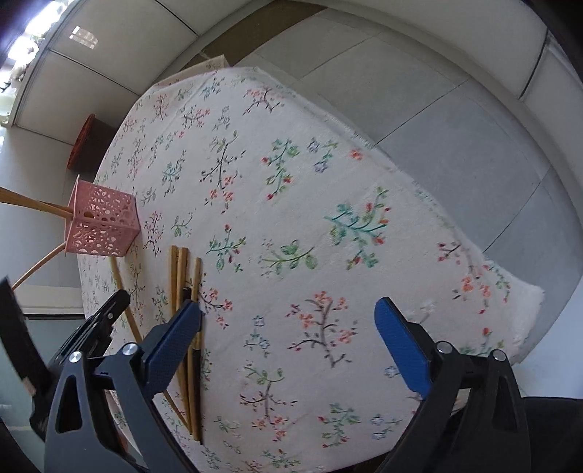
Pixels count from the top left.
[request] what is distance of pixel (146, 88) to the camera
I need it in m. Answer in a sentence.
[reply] From the lens, pixel (146, 88) is about 0.741 metres away.
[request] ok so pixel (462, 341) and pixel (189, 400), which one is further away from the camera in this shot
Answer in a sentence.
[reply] As for pixel (462, 341) and pixel (189, 400), the farther away is pixel (189, 400).
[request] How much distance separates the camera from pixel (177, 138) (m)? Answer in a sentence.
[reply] The camera is separated from pixel (177, 138) by 0.244 metres.
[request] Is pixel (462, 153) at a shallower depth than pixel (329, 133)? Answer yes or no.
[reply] no
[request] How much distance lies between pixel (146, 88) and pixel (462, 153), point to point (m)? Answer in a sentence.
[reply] The direct distance between pixel (146, 88) and pixel (462, 153) works out to 1.255 metres.
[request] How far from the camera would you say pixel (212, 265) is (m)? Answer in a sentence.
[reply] The camera sees pixel (212, 265) at a depth of 0.193 metres.
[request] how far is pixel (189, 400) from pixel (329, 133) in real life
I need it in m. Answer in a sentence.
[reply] The straight-line distance between pixel (329, 133) and pixel (189, 400) is 0.299 metres.
